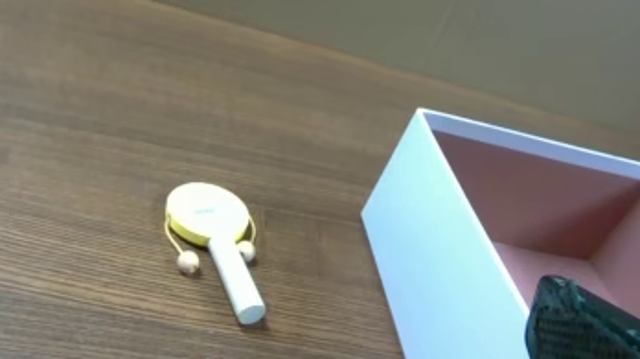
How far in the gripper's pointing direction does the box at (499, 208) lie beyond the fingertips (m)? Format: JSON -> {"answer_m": 0.259}
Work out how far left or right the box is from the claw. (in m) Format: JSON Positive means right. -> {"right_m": 0.171}
